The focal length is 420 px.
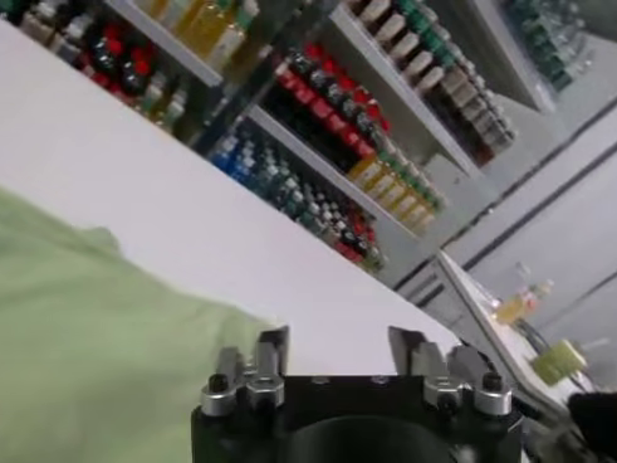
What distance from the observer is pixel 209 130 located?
3.765 ft

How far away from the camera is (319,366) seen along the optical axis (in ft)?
1.346

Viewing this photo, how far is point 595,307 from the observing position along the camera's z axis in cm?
296.5

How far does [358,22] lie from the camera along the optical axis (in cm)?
120.5

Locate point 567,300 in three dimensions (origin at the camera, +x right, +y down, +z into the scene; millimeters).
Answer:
(1908, 504, 2986)

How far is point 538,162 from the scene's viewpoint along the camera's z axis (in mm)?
1482

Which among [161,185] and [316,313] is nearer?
[161,185]

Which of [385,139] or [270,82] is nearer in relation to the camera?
[270,82]

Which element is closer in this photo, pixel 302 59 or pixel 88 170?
pixel 88 170

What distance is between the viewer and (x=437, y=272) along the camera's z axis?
1514 millimetres

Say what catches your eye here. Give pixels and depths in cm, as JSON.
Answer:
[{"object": "green cloth", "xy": [29, 327], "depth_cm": 22.8}]

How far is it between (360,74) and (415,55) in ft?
0.984

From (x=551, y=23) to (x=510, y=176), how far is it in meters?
0.519

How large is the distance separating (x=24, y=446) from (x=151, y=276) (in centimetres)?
14.9

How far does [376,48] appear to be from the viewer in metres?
1.244

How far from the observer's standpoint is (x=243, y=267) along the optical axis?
432mm

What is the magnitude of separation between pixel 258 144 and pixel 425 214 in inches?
27.51

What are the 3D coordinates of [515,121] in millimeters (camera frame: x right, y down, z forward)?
(820, -433, 1620)
